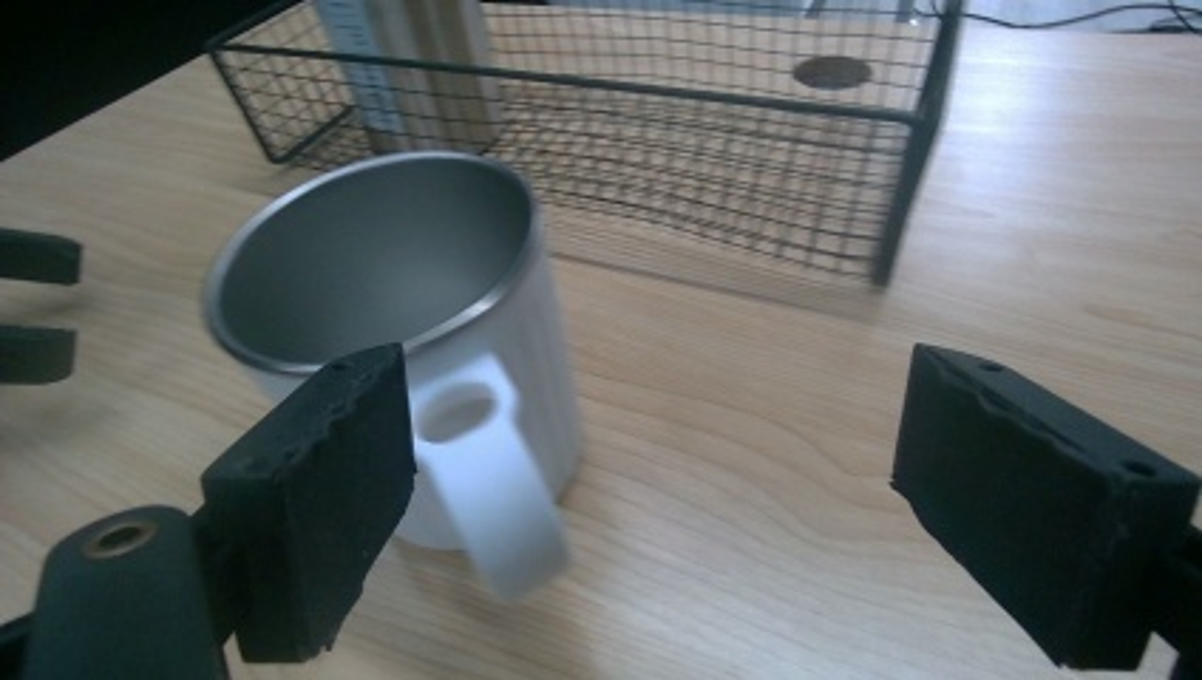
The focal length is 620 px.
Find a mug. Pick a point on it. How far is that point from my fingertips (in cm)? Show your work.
Where the fingertips would meet: at (648, 375), depth ≈ 11.2 cm
Mug: at (395, 253), depth ≈ 19.5 cm
Ahead = object depth − fingertip depth = 19.5 − 11.2 = 8.3 cm
Right of the fingertips ≈ -7.4 cm
Down from the fingertips ≈ -3.4 cm
Distance = √(ahead² + right² + down²) = √(8.3² + (-7.4)² + (-3.4)²) = 11.6 cm
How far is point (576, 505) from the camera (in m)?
0.21
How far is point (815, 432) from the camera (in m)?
0.22
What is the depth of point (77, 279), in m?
0.32
